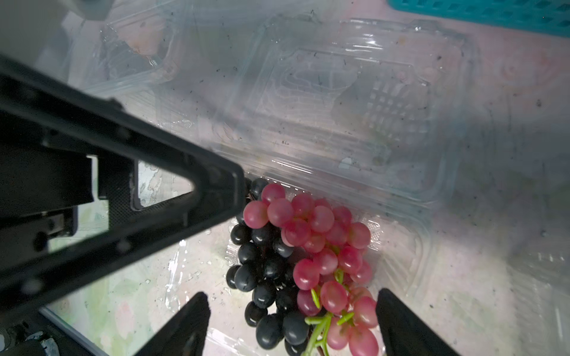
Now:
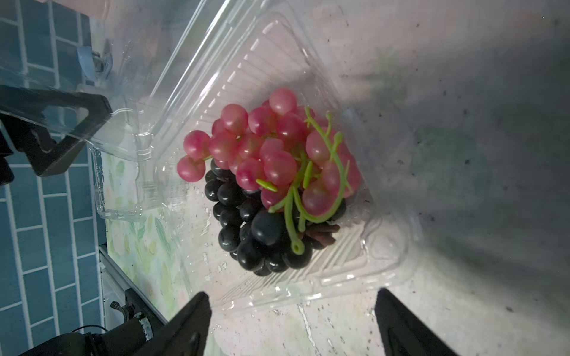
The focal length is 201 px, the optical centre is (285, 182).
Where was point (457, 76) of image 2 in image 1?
[423, 157]
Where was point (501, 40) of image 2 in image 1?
[447, 145]
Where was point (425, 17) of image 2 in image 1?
[410, 114]
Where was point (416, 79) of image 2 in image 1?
[400, 151]
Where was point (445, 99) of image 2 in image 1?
[415, 169]
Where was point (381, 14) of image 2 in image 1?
[384, 100]
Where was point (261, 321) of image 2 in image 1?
[236, 328]
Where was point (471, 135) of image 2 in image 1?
[426, 196]
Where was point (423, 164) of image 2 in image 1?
[396, 208]
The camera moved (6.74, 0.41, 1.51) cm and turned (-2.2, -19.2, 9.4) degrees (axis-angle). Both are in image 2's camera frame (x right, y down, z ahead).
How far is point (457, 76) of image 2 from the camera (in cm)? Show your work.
Same point in image 1: (423, 157)
Lens distortion: small, but non-square pixels can throw off triangulation
Depth by eye: about 10.3 cm
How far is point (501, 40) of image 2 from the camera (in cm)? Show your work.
Same point in image 1: (447, 145)
Lens distortion: small, but non-square pixels can throw off triangulation
Depth by eye: about 9.3 cm
